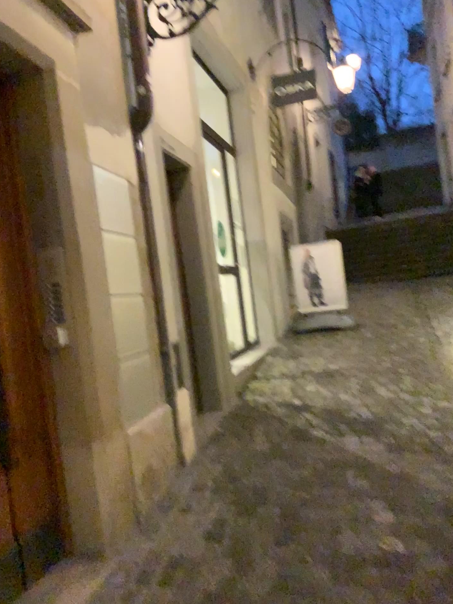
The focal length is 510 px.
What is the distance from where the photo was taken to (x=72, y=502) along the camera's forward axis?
224cm

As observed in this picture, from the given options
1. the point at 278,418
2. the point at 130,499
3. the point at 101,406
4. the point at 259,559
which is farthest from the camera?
the point at 278,418

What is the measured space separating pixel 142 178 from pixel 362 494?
2.06 meters

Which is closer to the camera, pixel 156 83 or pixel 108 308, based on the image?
pixel 108 308

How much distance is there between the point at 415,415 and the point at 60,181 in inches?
106

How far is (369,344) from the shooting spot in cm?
495

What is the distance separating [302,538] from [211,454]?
1.07 m

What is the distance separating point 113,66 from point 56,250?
4.23 feet

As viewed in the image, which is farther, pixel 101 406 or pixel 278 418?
pixel 278 418

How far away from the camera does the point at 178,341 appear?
3.16 m

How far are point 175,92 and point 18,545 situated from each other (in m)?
2.96

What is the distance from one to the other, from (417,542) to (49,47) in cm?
256

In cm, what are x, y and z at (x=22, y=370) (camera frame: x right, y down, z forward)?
(-86, 29, 214)

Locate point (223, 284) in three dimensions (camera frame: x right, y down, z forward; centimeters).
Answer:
(-2, -16, 454)

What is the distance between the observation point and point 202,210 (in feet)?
12.9

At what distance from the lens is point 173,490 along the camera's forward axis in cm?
267

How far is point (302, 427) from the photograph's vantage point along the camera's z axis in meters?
3.41

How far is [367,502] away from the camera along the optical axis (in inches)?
95.4

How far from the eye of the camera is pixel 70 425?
7.28ft

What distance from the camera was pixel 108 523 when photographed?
220 cm

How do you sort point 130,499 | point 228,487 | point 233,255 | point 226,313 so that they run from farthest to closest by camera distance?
point 233,255 → point 226,313 → point 228,487 → point 130,499

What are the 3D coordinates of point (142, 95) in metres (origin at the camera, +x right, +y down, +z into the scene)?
(-0.50, -1.22, 3.00)

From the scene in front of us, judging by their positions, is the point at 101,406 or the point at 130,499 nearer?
the point at 101,406
